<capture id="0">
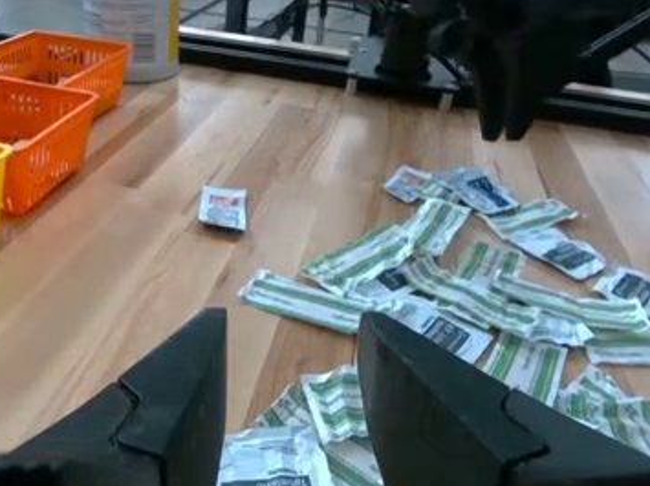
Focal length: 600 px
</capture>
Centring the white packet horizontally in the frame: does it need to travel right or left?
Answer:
Right
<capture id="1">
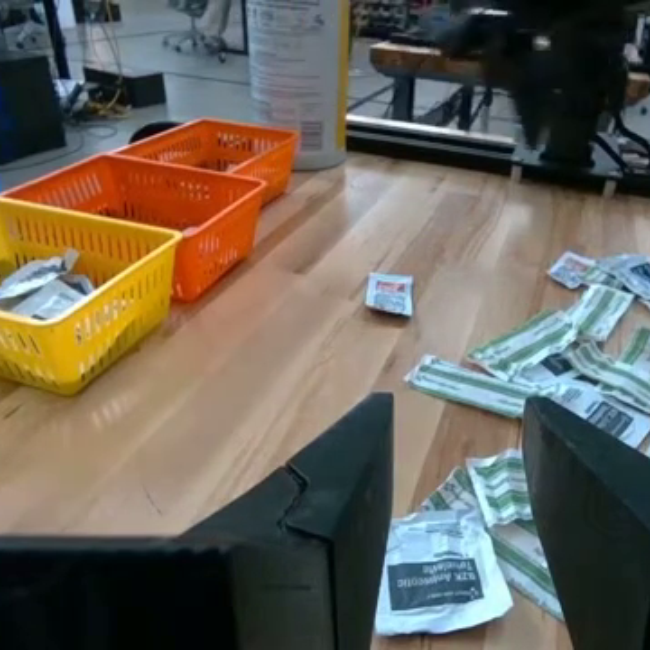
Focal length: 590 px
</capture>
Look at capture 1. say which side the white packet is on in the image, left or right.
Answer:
Right
